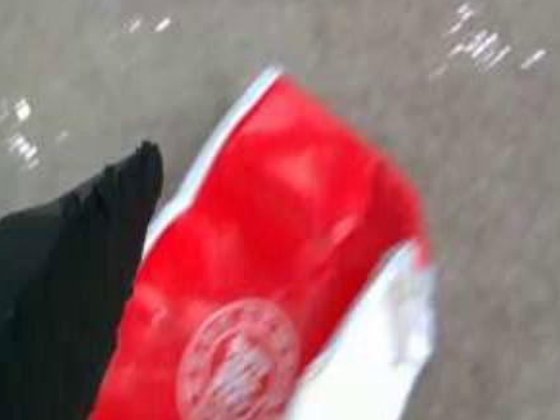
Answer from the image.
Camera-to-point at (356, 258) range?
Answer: approx. 8.8 in
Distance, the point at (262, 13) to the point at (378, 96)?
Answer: approx. 2.4 in
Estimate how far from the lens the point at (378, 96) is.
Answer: approx. 10.5 in
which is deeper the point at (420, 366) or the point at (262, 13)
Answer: the point at (262, 13)
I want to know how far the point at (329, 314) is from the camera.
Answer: approx. 8.6 in
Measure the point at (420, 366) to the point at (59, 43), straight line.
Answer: approx. 7.0 in
